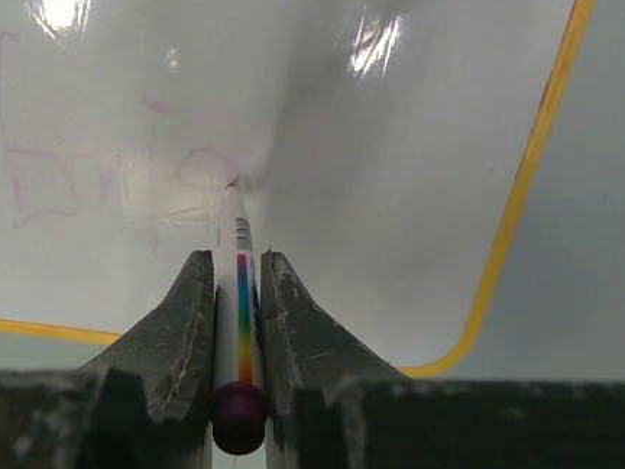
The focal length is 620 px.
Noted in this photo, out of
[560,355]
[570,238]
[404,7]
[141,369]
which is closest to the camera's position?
[141,369]

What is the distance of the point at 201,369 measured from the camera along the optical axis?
8.7 centimetres

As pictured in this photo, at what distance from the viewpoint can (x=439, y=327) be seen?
266mm

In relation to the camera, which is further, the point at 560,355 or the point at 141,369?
the point at 560,355

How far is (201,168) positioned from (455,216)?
98 millimetres

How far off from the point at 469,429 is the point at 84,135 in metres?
0.21

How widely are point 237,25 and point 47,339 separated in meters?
0.16

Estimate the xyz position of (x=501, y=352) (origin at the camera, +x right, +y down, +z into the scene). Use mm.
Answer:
(89, 56, 313)

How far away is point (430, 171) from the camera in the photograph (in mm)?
235

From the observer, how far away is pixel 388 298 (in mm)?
257

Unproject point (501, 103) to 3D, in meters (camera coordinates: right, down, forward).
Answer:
(0.066, -0.047, 0.227)

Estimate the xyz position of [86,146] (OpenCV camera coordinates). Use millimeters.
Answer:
(-82, -32, 216)

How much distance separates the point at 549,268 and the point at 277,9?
0.21 meters

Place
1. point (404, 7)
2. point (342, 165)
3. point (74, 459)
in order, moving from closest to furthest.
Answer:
point (74, 459) < point (404, 7) < point (342, 165)

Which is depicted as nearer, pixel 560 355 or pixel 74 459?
pixel 74 459

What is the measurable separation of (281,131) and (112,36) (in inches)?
2.63

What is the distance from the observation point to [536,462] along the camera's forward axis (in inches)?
1.34

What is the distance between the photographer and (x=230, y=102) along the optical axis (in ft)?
0.70

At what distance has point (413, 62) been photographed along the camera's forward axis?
0.22m

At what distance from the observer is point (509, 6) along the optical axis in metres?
0.21

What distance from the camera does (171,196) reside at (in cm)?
22.8

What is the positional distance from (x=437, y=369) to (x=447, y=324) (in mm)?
23

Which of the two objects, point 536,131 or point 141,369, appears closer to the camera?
point 141,369
